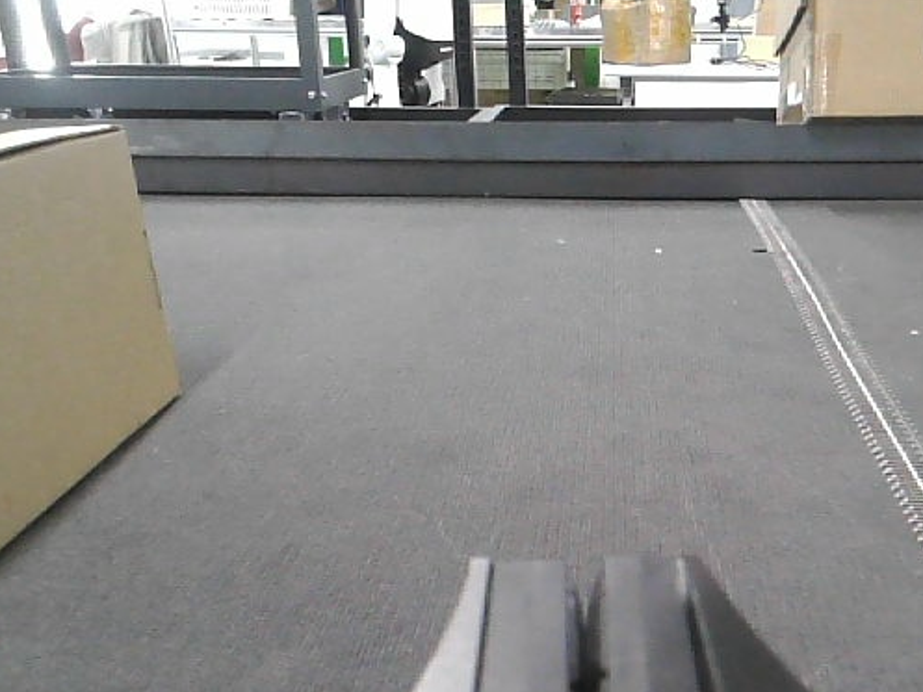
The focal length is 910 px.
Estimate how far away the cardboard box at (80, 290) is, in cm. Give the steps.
Physical size ≈ 16.8 cm
Opposite edges: (80, 128), (80, 477)
Apparent size = 477 − 128 = 349 px
Distance from the camera = focal length × physical size ÷ apparent size = 910 × 16.8 ÷ 349 = 43.8 cm
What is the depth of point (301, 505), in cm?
41.8
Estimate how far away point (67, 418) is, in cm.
42.5
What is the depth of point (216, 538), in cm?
39.2
